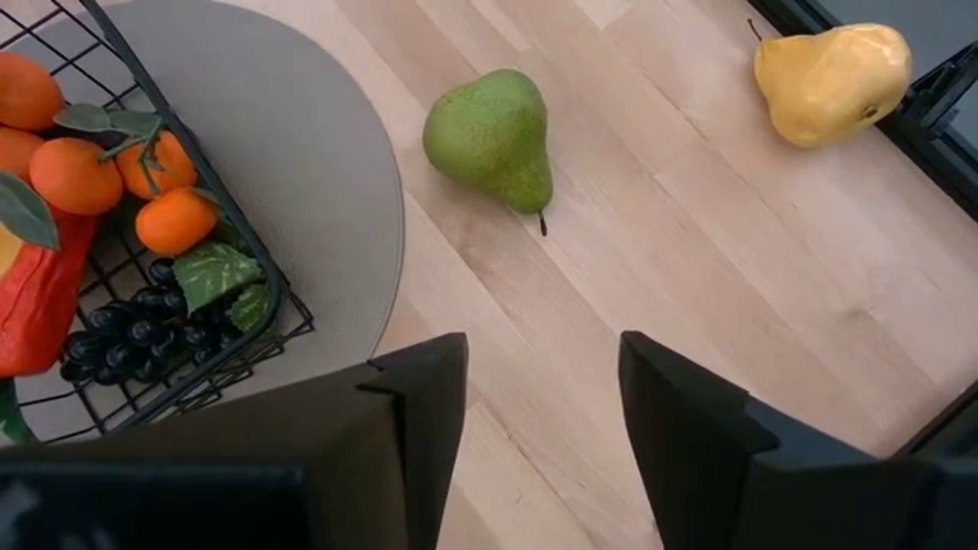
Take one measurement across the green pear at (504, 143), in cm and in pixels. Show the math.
Actual size ≈ 7.2 cm
Edges: (477, 190), (538, 89)
Apparent size = √((538 − 477)² + (190 − 89)²) = 118 px
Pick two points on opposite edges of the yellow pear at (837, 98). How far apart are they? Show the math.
Actual size ≈ 6.8 cm
Edges: (827, 31), (844, 140)
Apparent size = √((844 − 827)² + (140 − 31)²) = 110 px
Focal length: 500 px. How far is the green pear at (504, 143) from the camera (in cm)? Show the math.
Depth = focal length × actual size / apparent size = 500 × 7.2 / 118 = 30.5 cm
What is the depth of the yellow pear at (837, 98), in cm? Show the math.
Depth = focal length × actual size / apparent size = 500 × 6.8 / 110 = 30.9 cm
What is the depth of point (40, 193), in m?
0.273
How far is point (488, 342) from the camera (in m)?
0.332
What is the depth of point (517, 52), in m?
0.371
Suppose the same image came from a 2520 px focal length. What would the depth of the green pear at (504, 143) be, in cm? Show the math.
Depth = focal length × actual size / apparent size = 2520 × 7.2 / 118 = 153.8 cm
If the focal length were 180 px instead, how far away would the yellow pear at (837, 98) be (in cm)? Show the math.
Depth = focal length × actual size / apparent size = 180 × 6.8 / 110 = 11.1 cm
